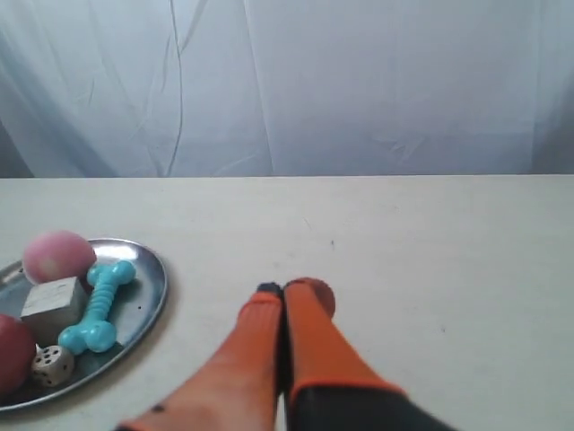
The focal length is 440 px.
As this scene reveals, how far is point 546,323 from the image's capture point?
0.44m

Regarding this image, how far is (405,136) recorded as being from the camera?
0.81 metres

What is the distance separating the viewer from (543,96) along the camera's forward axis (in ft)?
2.36

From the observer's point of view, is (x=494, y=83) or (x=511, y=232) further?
(x=494, y=83)

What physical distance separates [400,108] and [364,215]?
253 mm

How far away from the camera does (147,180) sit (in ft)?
2.65

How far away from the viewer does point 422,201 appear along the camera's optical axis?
64.9 centimetres

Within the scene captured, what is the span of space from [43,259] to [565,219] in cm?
65.4

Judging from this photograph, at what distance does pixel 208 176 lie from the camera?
38.27 inches

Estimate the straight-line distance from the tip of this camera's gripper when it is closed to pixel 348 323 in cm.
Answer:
37.0

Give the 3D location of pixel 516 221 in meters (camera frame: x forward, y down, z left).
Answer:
(0.587, 0.031, -0.303)

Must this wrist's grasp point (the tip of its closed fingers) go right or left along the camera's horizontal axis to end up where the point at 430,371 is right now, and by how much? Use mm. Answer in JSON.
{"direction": "right", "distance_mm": 134}

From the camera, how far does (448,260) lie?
0.54 meters

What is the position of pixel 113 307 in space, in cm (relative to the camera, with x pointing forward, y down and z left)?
(53.0, 13.0, 20.5)

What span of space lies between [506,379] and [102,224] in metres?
0.58

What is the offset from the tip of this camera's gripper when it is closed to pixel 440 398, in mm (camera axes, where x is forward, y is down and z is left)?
(269, 143, -136)

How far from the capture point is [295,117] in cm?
84.1

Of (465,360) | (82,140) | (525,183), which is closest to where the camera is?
(465,360)

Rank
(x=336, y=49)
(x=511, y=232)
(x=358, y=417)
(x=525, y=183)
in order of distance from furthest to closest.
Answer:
(x=336, y=49), (x=525, y=183), (x=511, y=232), (x=358, y=417)

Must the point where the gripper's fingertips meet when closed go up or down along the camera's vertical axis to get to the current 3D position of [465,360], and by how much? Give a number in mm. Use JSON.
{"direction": "down", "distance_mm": 120}

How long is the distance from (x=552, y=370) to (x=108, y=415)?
40.5 centimetres

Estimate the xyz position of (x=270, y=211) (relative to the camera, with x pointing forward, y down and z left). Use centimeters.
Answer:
(67.2, 2.1, 2.4)

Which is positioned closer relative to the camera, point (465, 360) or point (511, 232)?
point (465, 360)

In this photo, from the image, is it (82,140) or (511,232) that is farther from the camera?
(82,140)

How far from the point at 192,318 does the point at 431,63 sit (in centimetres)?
54.8

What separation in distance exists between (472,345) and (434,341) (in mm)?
34

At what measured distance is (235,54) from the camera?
31.56 inches
